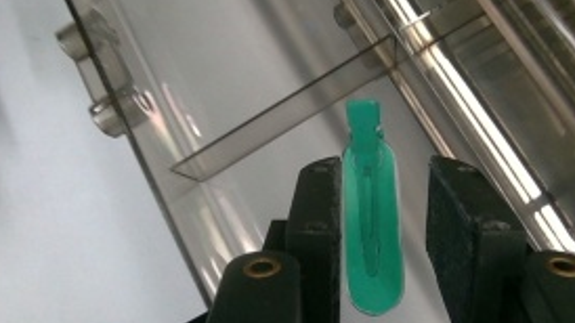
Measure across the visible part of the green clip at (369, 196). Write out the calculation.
Real span ≈ 4.5 cm
Edge pixels: (363, 99), (377, 313)
Span in pixels = sqrt((377 - 363)^2 + (313 - 99)^2) = 214 px
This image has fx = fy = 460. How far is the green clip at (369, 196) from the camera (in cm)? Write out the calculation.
Depth = focal length * real span / span in pixels = 460 * 4.5 / 214 = 9.7 cm
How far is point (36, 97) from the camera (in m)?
0.212
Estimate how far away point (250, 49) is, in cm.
21.0
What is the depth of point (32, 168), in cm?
20.5
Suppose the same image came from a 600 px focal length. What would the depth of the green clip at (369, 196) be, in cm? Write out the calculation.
Depth = focal length * real span / span in pixels = 600 * 4.5 / 214 = 12.6 cm
